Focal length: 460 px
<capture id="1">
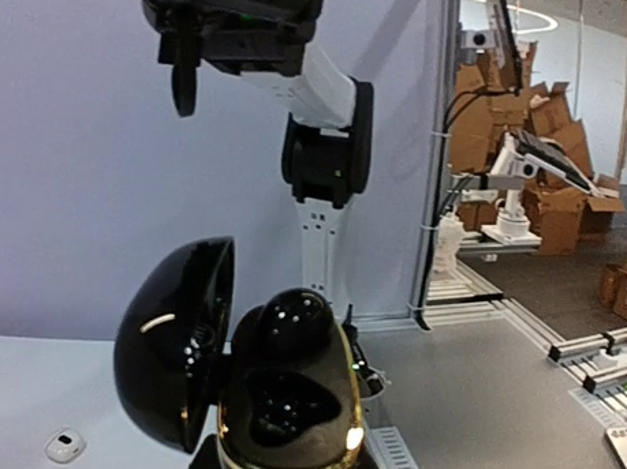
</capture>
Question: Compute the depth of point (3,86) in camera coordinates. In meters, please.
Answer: 0.654 m

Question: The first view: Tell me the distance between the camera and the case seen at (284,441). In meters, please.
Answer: 0.062 m

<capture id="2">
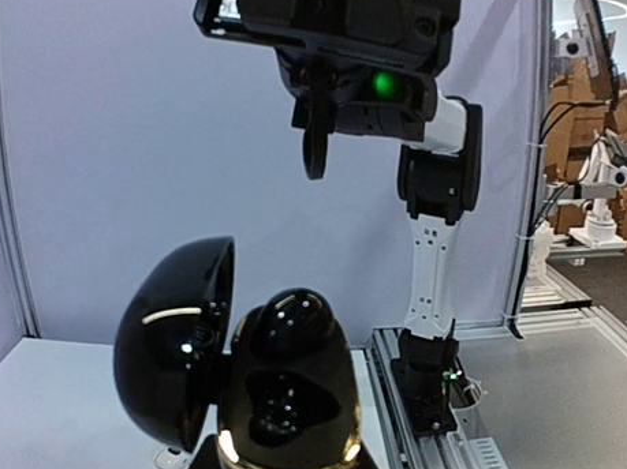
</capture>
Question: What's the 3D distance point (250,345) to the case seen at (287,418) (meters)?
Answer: 0.016 m

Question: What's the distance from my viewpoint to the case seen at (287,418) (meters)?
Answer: 0.068 m

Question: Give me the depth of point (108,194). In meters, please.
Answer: 0.801 m

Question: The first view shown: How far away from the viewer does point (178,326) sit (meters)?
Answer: 0.071 m

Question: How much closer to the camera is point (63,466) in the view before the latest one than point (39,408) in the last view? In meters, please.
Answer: 0.153 m

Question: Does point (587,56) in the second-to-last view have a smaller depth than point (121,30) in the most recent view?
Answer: Nope

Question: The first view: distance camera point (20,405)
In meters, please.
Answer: 0.571 m

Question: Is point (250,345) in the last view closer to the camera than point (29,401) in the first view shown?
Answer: Yep

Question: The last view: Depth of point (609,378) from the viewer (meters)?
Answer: 0.720 m

